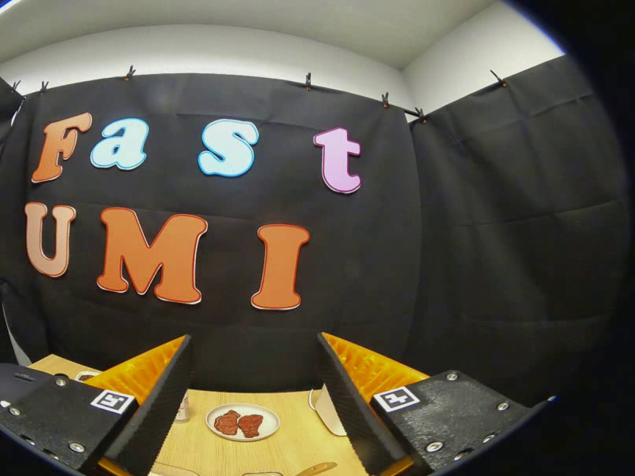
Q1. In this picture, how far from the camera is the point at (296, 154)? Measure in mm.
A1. 853 millimeters

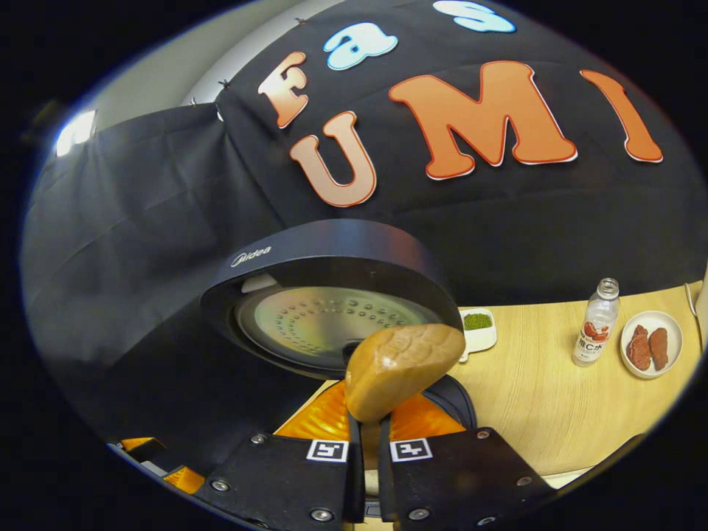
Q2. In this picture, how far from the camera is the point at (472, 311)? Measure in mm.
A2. 556 millimeters

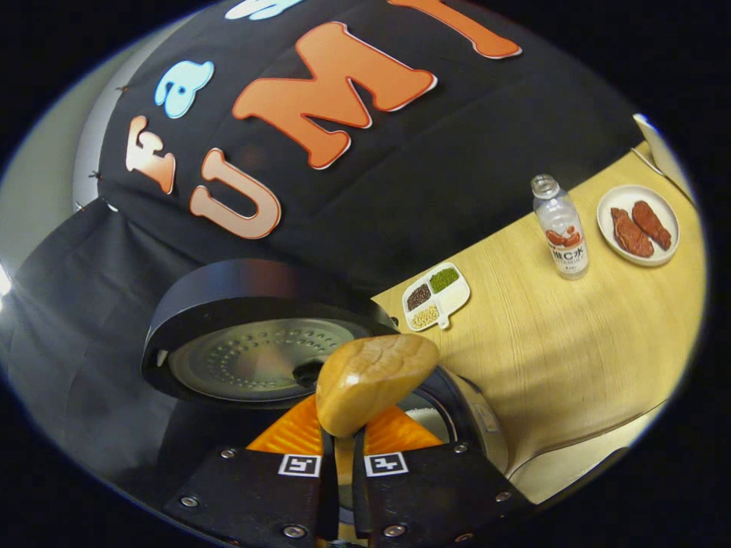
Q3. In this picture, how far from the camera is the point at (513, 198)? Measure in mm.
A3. 476 millimeters

